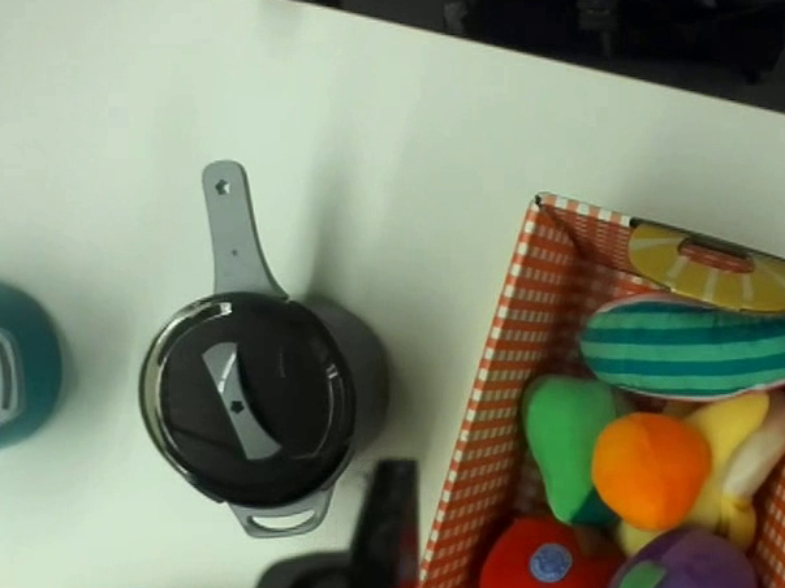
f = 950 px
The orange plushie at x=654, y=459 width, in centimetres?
About 5.3 cm.
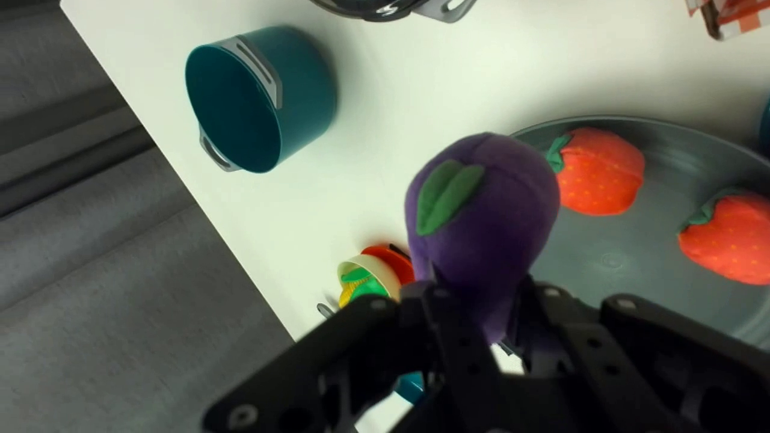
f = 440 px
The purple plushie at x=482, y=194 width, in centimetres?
About 4.5 cm.
